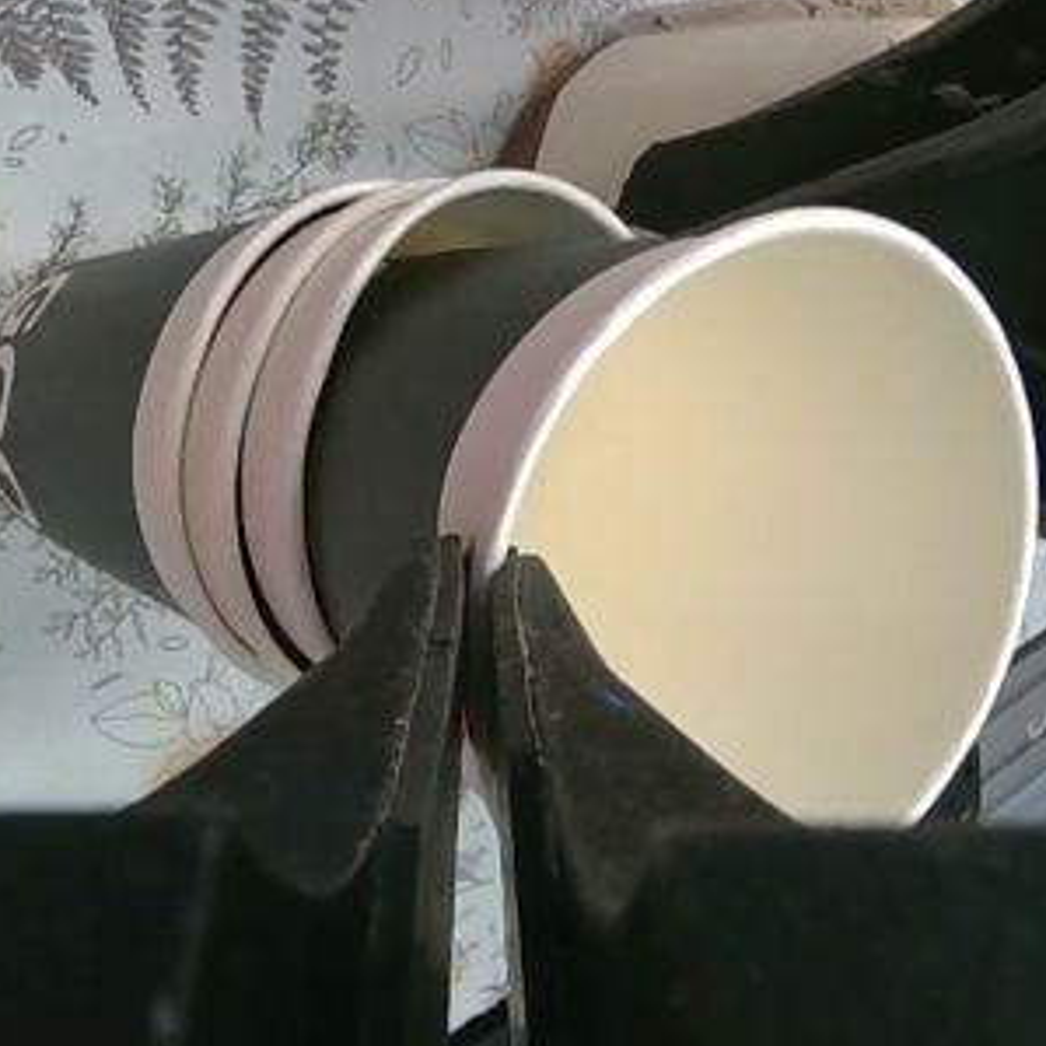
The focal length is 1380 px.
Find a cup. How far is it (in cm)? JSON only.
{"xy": [757, 439], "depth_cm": 20.3}
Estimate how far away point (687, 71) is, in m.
0.35
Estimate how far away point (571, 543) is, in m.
0.22
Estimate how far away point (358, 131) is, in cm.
36.2
